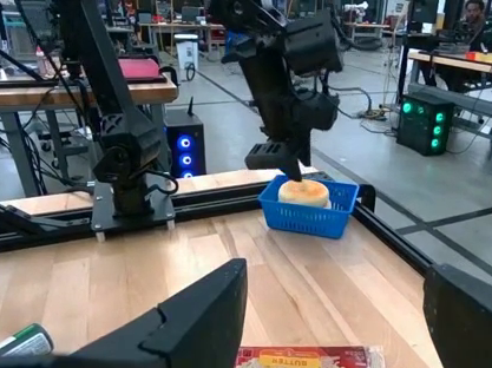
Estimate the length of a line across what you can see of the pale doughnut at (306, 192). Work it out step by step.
Real size: about 8.0 cm
Edge pixels: (280, 189), (328, 195)
Apparent size = sqrt((328 - 280)^2 + (195 - 189)^2) = 48 px
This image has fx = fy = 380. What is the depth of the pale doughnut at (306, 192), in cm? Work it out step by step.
Depth = focal length * real size / apparent size = 380 * 8.0 / 48 = 63.3 cm
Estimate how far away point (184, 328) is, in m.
0.065
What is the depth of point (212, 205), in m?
0.684
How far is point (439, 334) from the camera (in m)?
0.094
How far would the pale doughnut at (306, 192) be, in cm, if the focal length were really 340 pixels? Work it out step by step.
Depth = focal length * real size / apparent size = 340 * 8.0 / 48 = 56.7 cm
